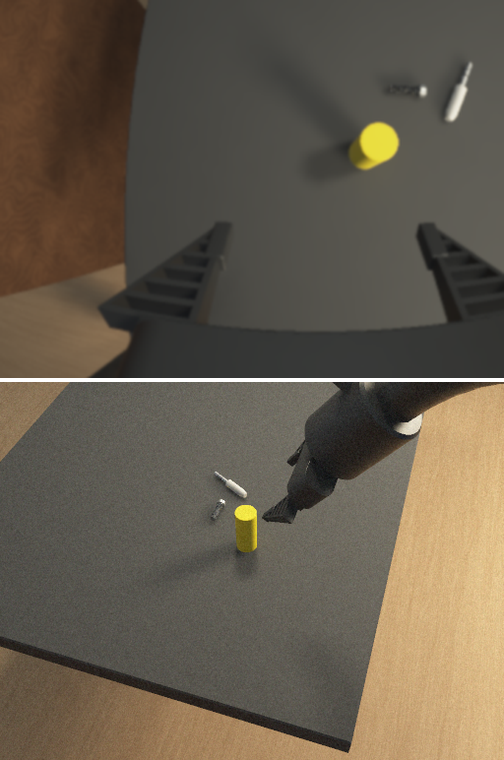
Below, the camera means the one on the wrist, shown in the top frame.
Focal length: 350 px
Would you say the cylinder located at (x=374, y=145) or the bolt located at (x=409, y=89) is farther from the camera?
The bolt sits farther back.
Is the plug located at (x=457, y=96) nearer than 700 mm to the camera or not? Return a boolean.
true
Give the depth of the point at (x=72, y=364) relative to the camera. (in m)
The camera is 0.990 m from the point at (x=72, y=364).
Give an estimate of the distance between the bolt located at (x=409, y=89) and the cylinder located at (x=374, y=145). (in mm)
Best guess: 95 mm.
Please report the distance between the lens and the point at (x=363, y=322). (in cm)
Looks like 29.8 cm.
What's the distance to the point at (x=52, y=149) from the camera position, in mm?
Roughly 530 mm.
